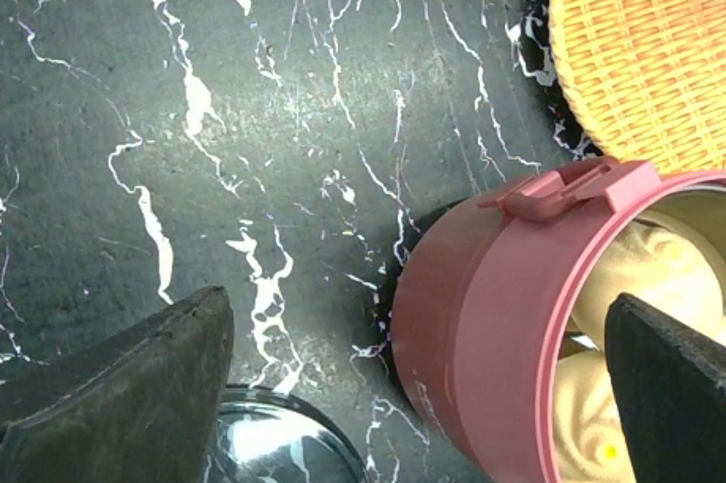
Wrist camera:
Query: Which direction, left or right, aligns the end effector with the round woven orange-tan plate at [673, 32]?
Result: right
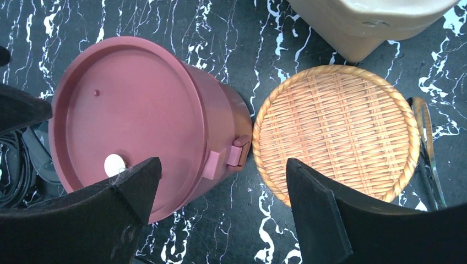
Query: Which direction, left or right, aligns the end effector with the woven plate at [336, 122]?
Result: right
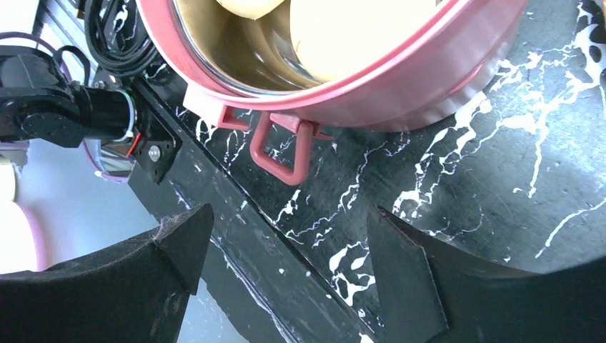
Query: Which direction, left or right, aligns the end effector with the round maroon steel-lined lunch-box bowl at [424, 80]?
Result: right
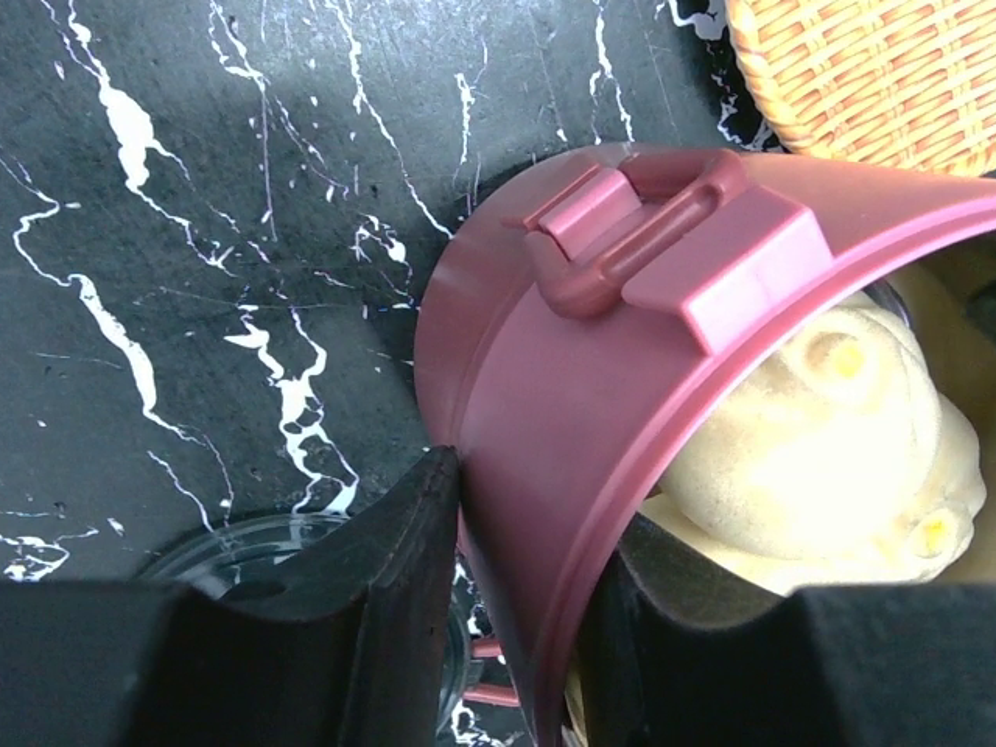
Query: Which direction, left or right, aligns the end effector with the round woven orange-tan plate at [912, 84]?
Result: right
